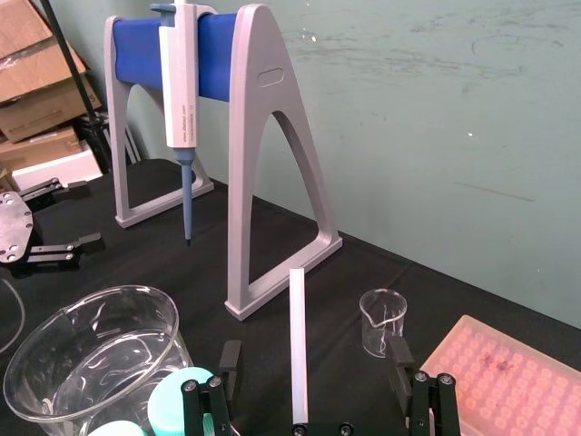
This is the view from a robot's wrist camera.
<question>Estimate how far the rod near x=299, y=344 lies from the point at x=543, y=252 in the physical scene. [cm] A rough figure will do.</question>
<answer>57</answer>
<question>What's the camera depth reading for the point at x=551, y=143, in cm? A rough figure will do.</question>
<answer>49</answer>
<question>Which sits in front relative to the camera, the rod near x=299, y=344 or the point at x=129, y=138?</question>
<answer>rod near x=299, y=344</answer>
